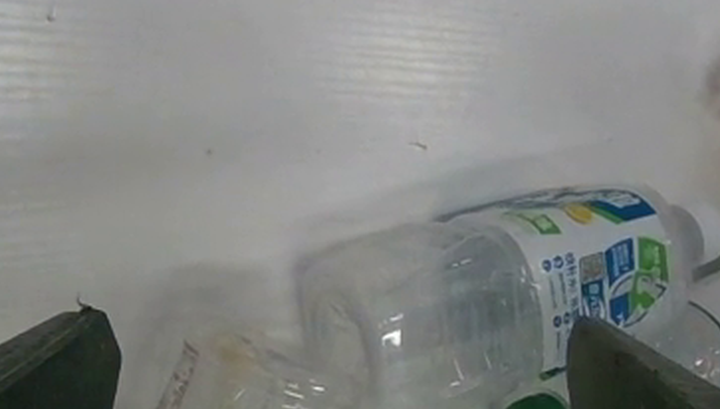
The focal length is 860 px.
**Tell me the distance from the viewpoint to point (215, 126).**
About 31.1 cm.

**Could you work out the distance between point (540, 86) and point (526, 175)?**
About 4.0 cm.

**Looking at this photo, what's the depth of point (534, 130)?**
About 38.5 cm.

